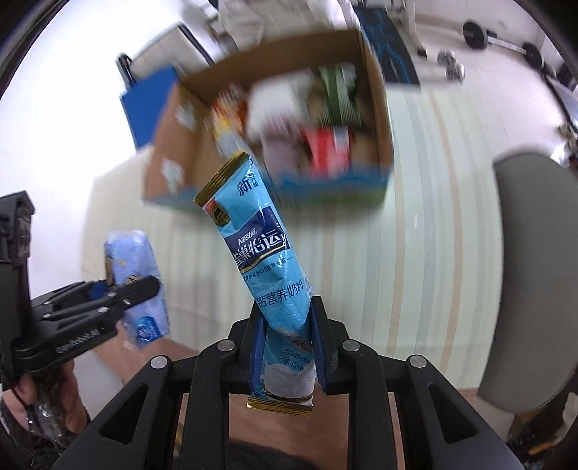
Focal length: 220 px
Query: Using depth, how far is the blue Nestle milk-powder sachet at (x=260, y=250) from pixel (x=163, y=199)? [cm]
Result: around 25.8 centimeters
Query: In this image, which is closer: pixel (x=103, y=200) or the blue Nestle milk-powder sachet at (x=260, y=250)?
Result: the blue Nestle milk-powder sachet at (x=260, y=250)
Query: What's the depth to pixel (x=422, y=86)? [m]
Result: around 0.250 meters
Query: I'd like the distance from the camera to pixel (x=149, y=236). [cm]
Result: around 42.8 centimeters
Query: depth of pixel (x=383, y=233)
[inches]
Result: around 10.5 inches
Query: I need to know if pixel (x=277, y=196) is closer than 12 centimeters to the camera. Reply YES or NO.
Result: NO
